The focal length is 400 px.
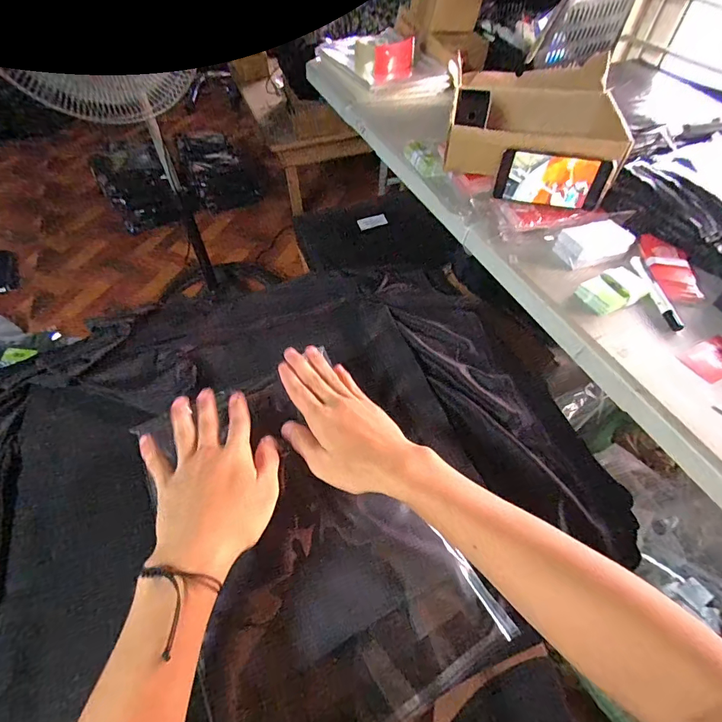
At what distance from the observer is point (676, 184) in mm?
613

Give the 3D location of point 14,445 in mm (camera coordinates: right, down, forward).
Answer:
(-382, 93, 439)

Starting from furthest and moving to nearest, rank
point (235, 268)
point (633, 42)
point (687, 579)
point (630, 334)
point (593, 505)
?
point (235, 268) → point (633, 42) → point (687, 579) → point (630, 334) → point (593, 505)

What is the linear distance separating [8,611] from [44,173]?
8.595 feet

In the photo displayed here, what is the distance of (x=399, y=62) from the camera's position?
1.003 metres

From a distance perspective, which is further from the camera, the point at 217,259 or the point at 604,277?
the point at 217,259

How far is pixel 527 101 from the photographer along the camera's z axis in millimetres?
779

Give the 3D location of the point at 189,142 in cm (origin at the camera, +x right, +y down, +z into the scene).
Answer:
(-89.1, -113.8, 207.3)

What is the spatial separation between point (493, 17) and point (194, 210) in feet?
4.623

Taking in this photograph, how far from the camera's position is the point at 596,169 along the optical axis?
60.3cm

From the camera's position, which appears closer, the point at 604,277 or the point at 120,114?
the point at 604,277

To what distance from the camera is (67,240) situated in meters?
2.079

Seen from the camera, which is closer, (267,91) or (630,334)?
(630,334)

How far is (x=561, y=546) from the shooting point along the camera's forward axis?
30.4 centimetres

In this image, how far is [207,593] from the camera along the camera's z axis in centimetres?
27.2

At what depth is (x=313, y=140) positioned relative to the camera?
1711 millimetres

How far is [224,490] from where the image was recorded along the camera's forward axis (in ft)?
1.045

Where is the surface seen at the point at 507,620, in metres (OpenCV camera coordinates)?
(0.129, 0.230, 0.352)

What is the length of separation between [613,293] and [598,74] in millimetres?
479

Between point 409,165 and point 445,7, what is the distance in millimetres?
568

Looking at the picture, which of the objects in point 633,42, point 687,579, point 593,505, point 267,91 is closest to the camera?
point 593,505

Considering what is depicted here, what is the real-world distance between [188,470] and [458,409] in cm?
30.8

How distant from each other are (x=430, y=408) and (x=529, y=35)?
3.406 feet
